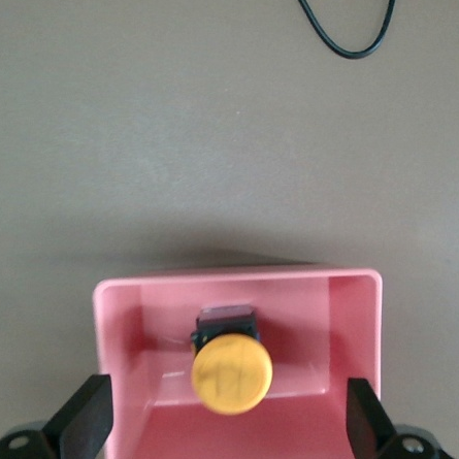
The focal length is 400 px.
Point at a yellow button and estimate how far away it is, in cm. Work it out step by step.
Pixel: (230, 372)
Endpoints: (232, 334), (232, 414)
Span in the image = 414 - 334 = 80 px
Real span ≈ 3.7 cm
Distance from the camera = focal length × real span / span in the image = 400 × 3.7 / 80 = 18.5 cm
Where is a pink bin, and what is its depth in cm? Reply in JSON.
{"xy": [355, 333], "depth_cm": 23.8}
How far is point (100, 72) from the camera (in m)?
0.25
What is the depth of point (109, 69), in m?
0.25
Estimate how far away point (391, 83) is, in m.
0.27
